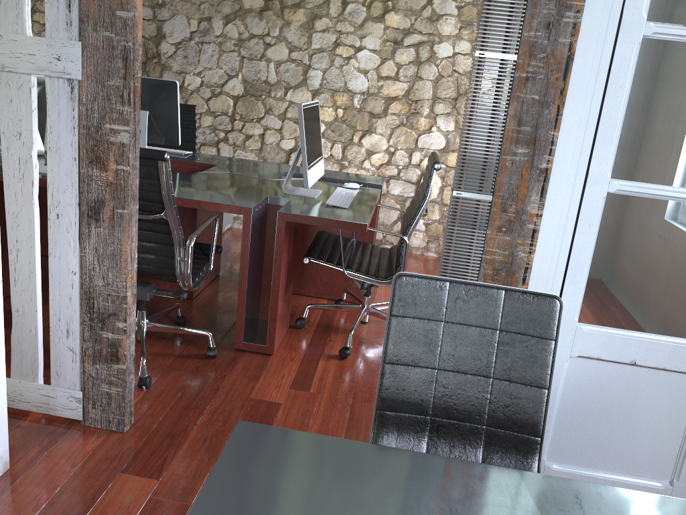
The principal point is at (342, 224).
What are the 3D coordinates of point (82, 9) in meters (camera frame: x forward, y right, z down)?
(1.86, -0.82, -0.68)

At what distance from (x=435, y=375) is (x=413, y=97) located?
3.38 m

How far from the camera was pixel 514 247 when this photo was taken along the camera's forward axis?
5.81 ft

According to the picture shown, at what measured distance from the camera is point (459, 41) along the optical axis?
445 centimetres

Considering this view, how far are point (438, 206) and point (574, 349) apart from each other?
2.99m

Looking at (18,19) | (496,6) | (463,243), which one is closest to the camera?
(496,6)

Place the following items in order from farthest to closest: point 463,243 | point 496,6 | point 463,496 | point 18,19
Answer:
1. point 18,19
2. point 463,243
3. point 496,6
4. point 463,496

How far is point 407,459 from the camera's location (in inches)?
47.4

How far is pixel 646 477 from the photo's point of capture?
1918 mm

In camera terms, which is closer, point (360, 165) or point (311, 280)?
point (311, 280)

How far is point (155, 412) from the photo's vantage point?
238 cm

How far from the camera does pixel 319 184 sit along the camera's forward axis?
3491 millimetres

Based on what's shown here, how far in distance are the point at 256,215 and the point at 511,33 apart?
5.23ft

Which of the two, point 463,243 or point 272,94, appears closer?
point 463,243

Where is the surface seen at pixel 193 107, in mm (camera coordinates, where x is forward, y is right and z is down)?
(4365, -1097, -858)

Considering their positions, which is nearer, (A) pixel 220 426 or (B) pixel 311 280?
(A) pixel 220 426

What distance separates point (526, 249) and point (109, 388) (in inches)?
61.5

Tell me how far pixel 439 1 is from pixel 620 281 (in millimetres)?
3192

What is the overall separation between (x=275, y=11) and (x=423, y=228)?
206 centimetres

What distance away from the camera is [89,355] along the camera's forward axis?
2163mm

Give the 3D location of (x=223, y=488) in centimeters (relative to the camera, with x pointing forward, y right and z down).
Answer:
(106, -21, 47)

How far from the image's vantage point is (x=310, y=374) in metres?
2.80

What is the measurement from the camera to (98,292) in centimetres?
210
